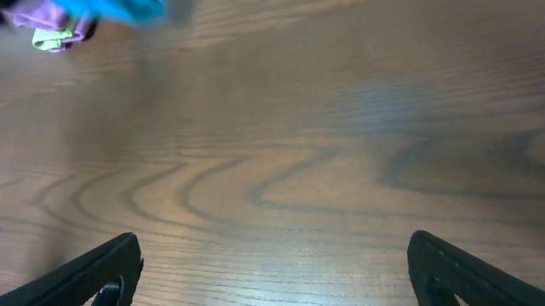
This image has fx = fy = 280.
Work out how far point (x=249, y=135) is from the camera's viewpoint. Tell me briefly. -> Point (x=249, y=135) sits about 32.7 centimeters away.
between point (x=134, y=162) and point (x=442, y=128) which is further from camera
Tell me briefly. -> Looks like point (x=134, y=162).
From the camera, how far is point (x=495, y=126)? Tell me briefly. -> Around 23.3 centimeters.
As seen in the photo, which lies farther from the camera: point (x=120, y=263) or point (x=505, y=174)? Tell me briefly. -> Point (x=505, y=174) is farther.
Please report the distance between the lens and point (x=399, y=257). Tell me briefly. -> Somewhere near 23.2 centimeters.
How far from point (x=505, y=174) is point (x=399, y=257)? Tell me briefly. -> The distance is about 10.8 centimeters.
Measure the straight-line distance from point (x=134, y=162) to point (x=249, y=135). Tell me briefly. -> 18.1 centimeters
